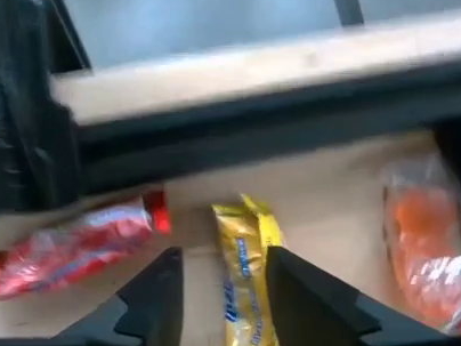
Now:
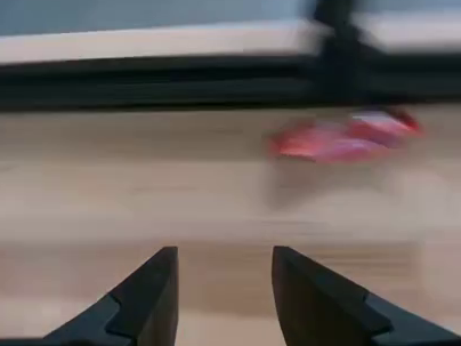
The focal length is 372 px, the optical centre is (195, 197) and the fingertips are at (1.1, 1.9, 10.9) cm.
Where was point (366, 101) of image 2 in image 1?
[94, 192]
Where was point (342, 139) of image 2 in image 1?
[75, 253]
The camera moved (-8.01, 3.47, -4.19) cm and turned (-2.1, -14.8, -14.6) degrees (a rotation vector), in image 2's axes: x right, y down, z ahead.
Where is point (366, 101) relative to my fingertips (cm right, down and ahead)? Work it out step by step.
In image 1: (94, 192)
Lens distortion: small
Without the rotation = (94, 192) rotated by (2.1, 14.8, 14.6) degrees = (197, 166)
Disparity in x = 197 - 366 = -169 px
Pixels from centre = 197 - 195 = 2 px
Depth = (focal length · move right - pixels from centre · move ahead) / disparity = (372 · (-8.01) - 2 · (-4.19)) / (-169) = (-2979.72 - (-8.38)) / (-169) = -2971.34 / (-169) = 17.6 cm
Right of the camera = (x - centre x) · depth / focal length = (366 - 195) · 17.6 / 372 = 8.1 cm
Down from the camera = (y - centre y) · depth / focal length = (101 - 197) · 17.6 / 372 = -4.5 cm
Offset = (right, down, depth) - fingertips = (8.1, -4.5, 17.6) - (1.1, 1.9, 10.9) = (7.0, -6.4, 6.7) cm
Between the fingers? no
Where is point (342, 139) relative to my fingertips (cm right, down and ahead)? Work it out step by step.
In image 1: (75, 253)
Lens distortion: small
Without the rotation = (75, 253) rotated by (2.1, 14.8, 14.6) degrees = (166, 218)
Disparity in x = 166 - 342 = -176 px
Pixels from centre = 166 - 195 = -29 px
Depth = (focal length · move right - pixels from centre · move ahead) / disparity = (372 · (-8.01) - (-29) · (-4.19)) / (-176) = (-2979.72 - 121.51) / (-176) = -3101.23 / (-176) = 17.6 cm
Right of the camera = (x - centre x) · depth / focal length = (342 - 195) · 17.6 / 372 = 7.0 cm
Down from the camera = (y - centre y) · depth / focal length = (139 - 197) · 17.6 / 372 = -2.7 cm
Offset = (right, down, depth) - fingertips = (7.0, -2.7, 17.6) - (1.1, 1.9, 10.9) = (5.9, -4.6, 6.7) cm
Between the fingers? no
